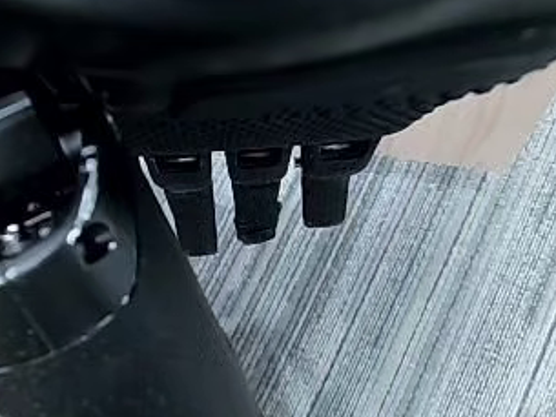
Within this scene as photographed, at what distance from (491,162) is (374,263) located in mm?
150

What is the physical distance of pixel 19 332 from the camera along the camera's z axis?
0.219ft

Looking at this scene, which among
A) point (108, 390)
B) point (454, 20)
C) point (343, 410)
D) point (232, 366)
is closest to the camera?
point (454, 20)

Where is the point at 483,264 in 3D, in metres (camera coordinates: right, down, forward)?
(0.202, 0.060, 0.585)

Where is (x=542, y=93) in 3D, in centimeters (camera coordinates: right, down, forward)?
(24.7, -10.4, 59.8)

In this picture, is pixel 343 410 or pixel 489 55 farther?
pixel 343 410

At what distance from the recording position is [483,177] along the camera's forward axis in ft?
2.031

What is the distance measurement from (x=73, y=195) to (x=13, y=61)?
1.8cm

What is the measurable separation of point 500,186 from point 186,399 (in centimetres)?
58.3

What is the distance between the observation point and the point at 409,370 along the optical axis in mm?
548

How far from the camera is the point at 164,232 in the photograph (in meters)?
0.081

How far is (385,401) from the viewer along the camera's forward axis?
0.536 meters

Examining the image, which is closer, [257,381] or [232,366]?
[232,366]

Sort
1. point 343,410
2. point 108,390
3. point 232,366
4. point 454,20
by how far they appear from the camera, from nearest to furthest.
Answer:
point 454,20 < point 108,390 < point 232,366 < point 343,410

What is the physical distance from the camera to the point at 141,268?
0.244 ft

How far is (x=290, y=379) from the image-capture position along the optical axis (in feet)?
1.800

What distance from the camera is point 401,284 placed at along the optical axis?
0.581m

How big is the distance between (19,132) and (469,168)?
603 millimetres

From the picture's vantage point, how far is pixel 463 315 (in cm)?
56.7

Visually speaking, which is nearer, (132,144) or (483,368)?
(132,144)

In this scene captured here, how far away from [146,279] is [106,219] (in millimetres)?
12

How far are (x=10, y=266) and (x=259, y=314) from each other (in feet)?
1.720

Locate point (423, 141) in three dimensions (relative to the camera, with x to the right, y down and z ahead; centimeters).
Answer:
(13.7, -6.1, 57.8)
